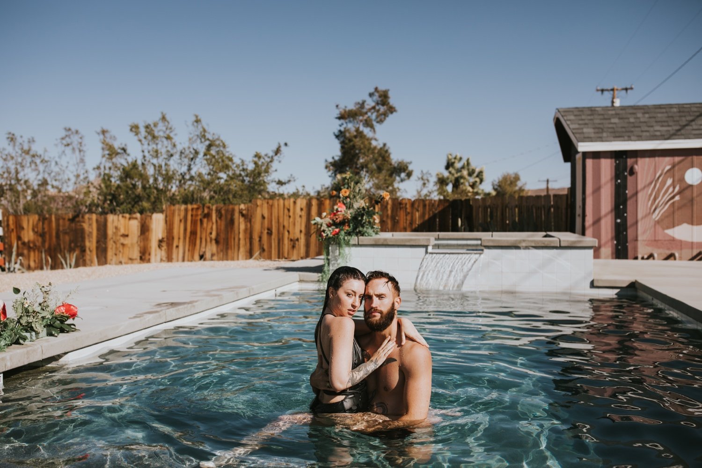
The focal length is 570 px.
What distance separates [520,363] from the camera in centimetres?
541

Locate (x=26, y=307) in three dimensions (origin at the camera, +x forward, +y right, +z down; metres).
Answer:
(4.97, -2.85, 0.65)

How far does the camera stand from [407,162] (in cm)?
3534

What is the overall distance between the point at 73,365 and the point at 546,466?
13.4 ft

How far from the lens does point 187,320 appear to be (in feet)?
23.6

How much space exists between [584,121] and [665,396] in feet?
42.4

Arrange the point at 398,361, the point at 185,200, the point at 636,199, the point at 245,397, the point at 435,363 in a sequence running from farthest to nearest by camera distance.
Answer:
the point at 185,200 > the point at 636,199 > the point at 435,363 > the point at 245,397 > the point at 398,361

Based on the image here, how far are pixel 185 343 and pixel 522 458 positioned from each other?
3.99m

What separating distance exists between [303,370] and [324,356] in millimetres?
2113

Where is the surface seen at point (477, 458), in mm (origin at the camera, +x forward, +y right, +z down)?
(3291, 734, 1305)

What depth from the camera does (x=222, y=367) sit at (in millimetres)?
5352

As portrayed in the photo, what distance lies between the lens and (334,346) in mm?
3133

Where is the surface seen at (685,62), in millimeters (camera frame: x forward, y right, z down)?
(17484, 10352, -5296)

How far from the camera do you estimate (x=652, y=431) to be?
361cm

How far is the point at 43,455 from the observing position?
3.21 meters

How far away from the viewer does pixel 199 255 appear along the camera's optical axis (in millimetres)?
17125

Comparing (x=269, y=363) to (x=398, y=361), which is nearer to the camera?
(x=398, y=361)

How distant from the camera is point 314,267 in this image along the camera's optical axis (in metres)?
12.8

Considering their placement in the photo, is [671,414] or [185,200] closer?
[671,414]

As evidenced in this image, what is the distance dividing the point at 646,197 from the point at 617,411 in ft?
39.9

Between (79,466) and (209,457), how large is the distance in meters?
0.68

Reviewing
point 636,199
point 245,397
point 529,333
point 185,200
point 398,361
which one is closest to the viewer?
point 398,361

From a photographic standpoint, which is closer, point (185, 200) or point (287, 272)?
point (287, 272)
